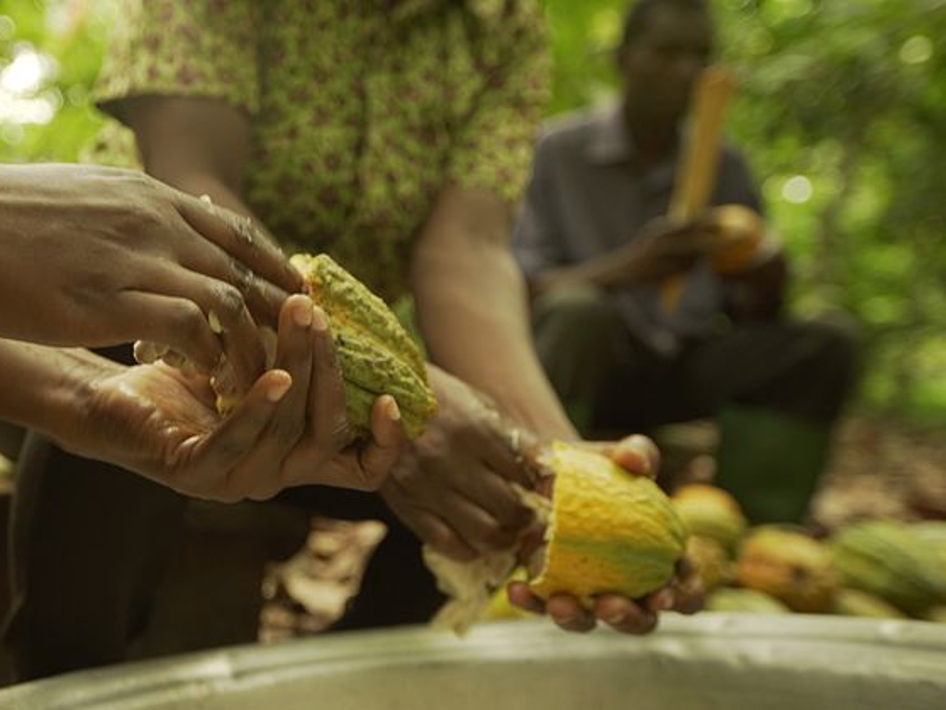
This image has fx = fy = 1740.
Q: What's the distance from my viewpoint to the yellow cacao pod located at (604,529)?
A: 88.2 cm.
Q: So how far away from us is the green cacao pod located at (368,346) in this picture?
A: Maybe 79.4 cm.
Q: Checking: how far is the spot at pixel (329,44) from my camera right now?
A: The depth is 106.2 cm.
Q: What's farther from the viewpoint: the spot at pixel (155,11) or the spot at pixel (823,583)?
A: The spot at pixel (823,583), I'd say.
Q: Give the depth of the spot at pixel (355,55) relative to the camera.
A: Roughly 107.0 cm from the viewpoint.
